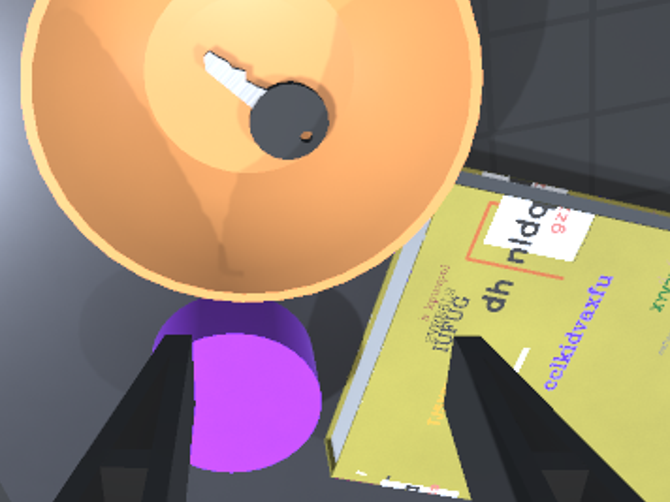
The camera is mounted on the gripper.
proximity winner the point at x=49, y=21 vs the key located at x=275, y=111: the point at x=49, y=21
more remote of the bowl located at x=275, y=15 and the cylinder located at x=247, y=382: the cylinder
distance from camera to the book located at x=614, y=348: 0.262 m
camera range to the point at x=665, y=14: 0.225 m
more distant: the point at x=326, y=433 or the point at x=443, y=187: the point at x=326, y=433
